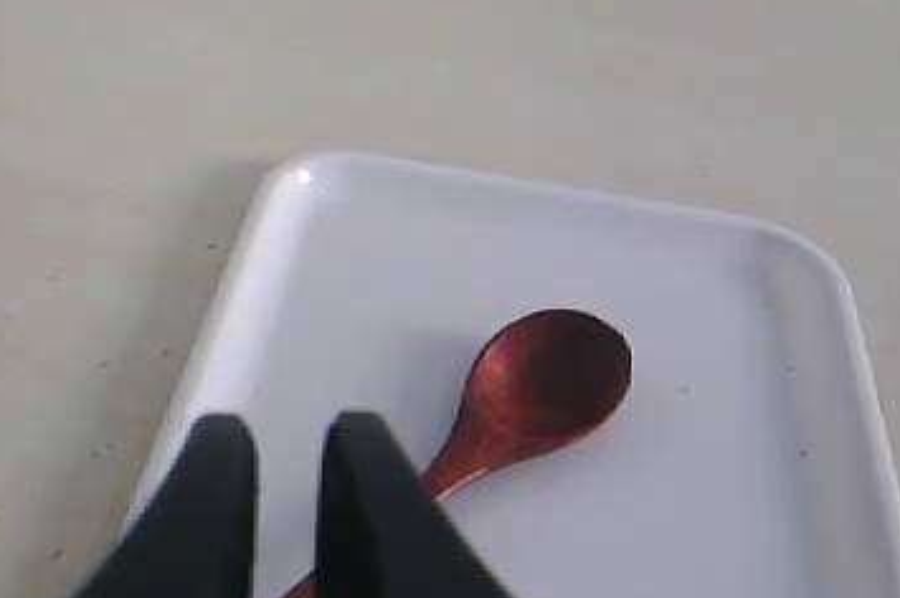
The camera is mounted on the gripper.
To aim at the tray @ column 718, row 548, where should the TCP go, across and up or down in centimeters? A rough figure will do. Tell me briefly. Approximately 11 centimetres to the right and 14 centimetres down.
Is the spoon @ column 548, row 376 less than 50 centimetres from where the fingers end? yes
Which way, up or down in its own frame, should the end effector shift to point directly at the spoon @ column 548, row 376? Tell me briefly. Move down.
